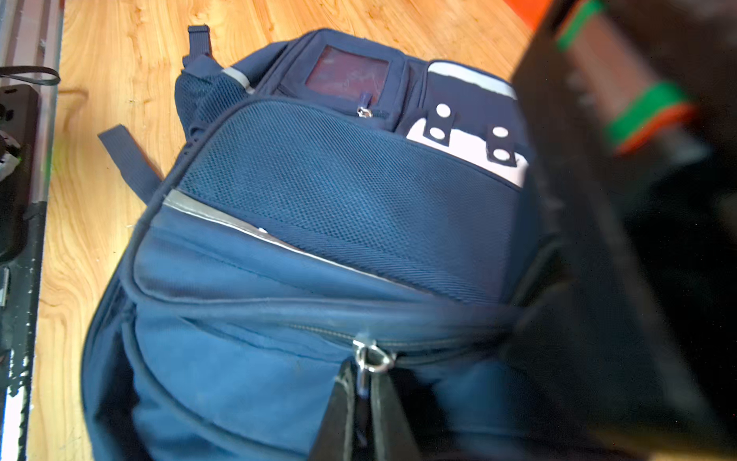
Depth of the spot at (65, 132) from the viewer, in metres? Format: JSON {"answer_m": 0.274}
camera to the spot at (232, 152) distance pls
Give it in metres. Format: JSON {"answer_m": 0.136}
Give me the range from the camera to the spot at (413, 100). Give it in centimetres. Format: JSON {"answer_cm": 28.7}
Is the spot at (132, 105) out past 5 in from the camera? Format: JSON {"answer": true}
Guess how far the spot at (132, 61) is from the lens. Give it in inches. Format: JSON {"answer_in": 12.9}
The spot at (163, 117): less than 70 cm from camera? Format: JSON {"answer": true}
